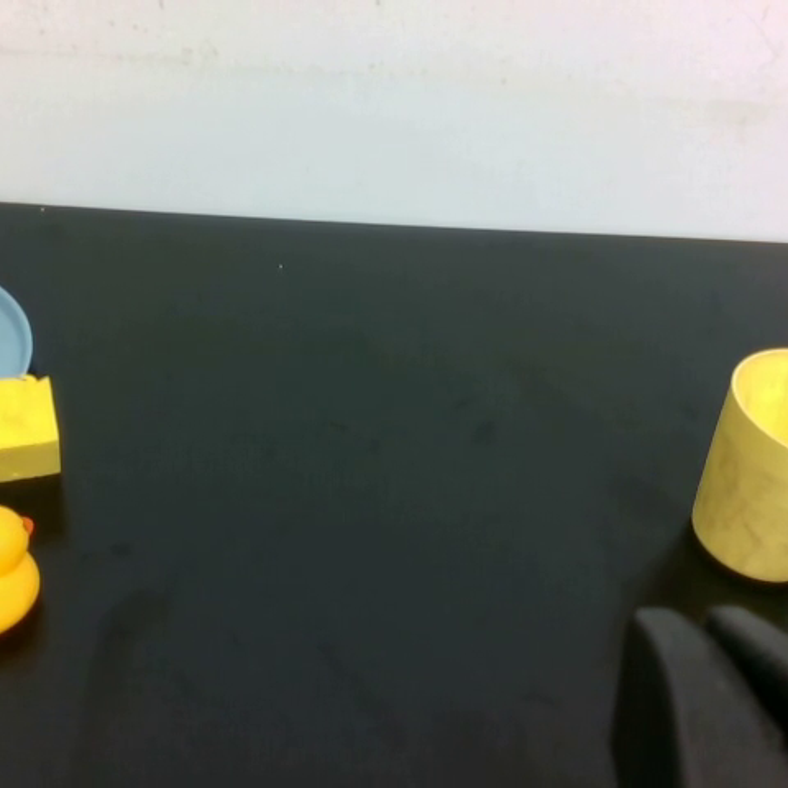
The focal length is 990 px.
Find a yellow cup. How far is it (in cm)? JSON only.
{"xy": [770, 465], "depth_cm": 34.4}
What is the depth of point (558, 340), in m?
0.47
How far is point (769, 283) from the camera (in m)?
0.53
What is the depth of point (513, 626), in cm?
34.8
